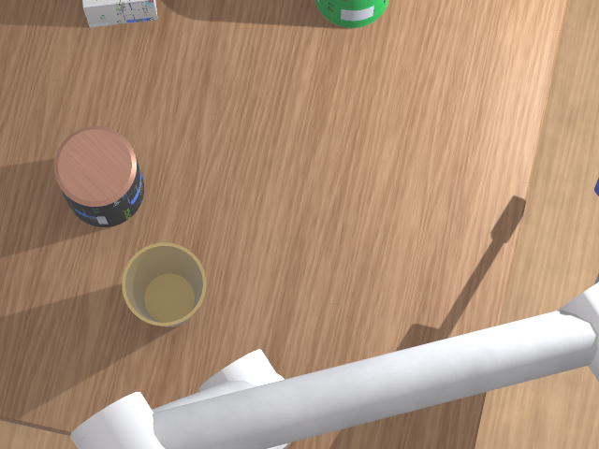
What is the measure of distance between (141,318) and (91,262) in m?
0.12

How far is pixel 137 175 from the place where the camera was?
1.99 m

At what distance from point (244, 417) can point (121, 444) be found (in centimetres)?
9.9

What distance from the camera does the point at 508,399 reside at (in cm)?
273.5

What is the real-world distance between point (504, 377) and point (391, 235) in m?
0.34

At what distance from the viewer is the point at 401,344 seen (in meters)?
2.06

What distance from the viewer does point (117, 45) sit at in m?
2.11

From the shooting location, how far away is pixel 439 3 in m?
2.12

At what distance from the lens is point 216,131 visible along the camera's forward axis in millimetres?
2092

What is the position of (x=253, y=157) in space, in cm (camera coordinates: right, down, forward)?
(-4.4, -6.3, 208.7)

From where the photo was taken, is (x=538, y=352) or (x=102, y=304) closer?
(x=538, y=352)

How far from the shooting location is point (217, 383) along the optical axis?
1.90m

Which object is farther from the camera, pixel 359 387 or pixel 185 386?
pixel 185 386

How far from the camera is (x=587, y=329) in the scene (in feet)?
5.84

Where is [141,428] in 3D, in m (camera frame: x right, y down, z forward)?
(-0.121, 0.157, 1.697)

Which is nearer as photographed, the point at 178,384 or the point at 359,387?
the point at 359,387

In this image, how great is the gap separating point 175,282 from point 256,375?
193 mm
